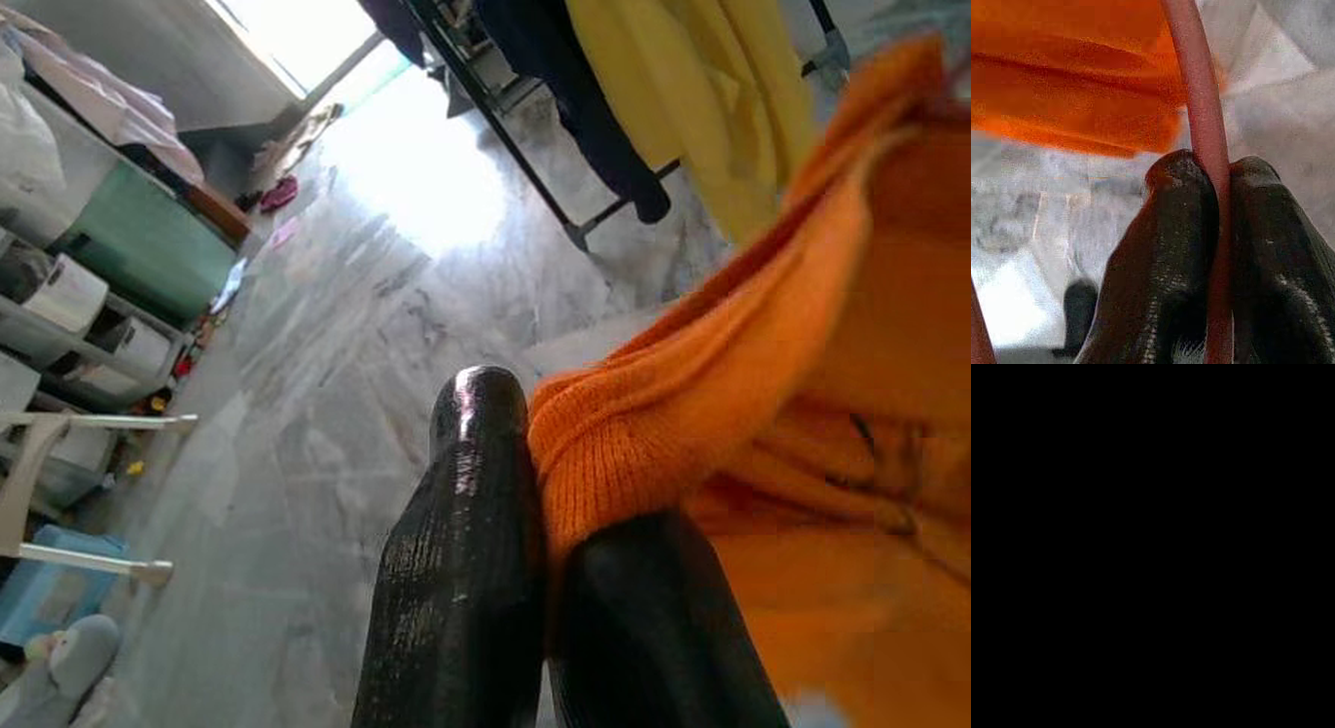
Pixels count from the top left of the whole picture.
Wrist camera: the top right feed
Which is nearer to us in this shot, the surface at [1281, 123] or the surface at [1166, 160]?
The surface at [1166, 160].
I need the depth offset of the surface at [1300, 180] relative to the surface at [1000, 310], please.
-13.9cm.
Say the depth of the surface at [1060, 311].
75.7cm.
